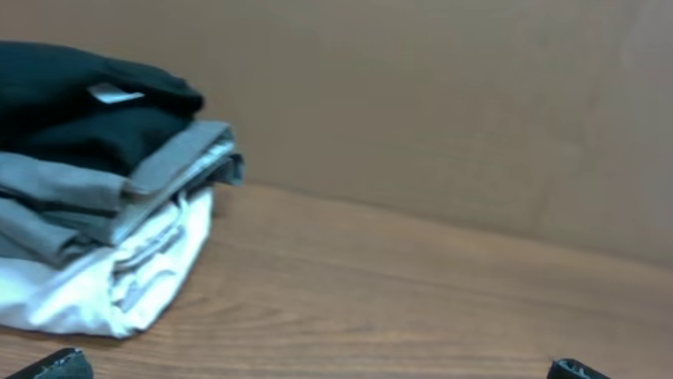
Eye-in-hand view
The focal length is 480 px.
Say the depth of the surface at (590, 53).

59.5 centimetres

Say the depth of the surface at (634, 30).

58.8 centimetres

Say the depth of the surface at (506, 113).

61.9 centimetres

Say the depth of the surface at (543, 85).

60.7 centimetres

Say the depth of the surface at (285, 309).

40.8 centimetres

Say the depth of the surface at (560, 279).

59.7 centimetres

